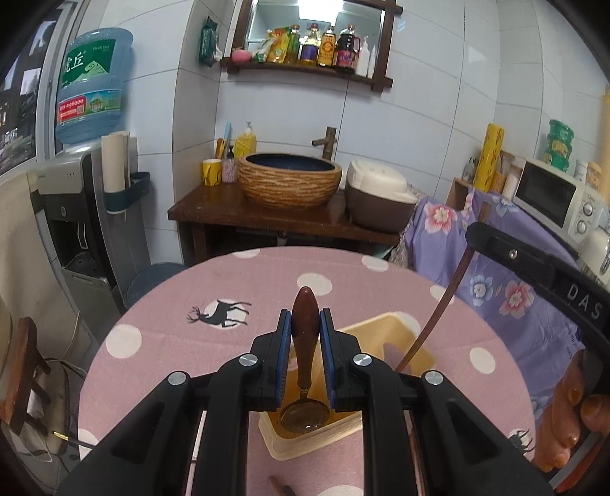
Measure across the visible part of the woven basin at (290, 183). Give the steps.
Physical size: about 35.6 cm
Opposite edges: (236, 181), (340, 181)
Apparent size = 340 - 236 = 104 px
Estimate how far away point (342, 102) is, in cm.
89.3
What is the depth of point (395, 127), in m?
0.950
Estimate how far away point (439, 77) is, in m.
0.770
